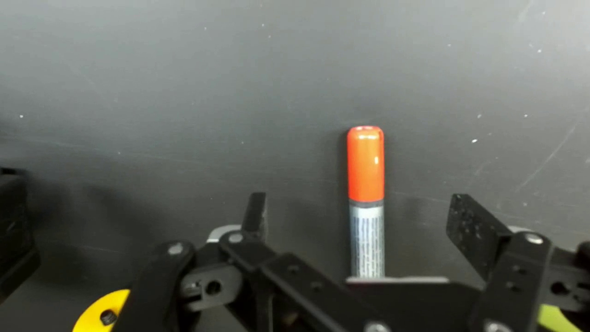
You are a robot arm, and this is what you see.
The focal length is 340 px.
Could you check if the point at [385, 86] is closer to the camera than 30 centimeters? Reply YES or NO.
YES
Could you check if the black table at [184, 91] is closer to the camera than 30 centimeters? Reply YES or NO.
YES
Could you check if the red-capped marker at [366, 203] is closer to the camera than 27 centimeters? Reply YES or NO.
YES
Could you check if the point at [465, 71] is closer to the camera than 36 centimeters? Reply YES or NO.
YES
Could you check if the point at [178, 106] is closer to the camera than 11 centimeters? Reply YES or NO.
NO
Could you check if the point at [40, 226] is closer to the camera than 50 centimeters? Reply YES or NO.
YES
